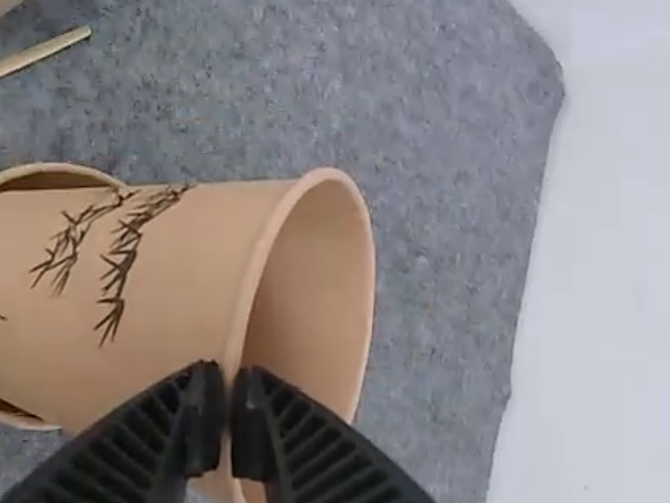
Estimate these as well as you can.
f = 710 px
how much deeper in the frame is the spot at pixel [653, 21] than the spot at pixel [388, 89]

0.109 meters

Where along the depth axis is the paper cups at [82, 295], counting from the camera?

0.156 meters

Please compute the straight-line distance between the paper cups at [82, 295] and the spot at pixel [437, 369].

0.379 meters

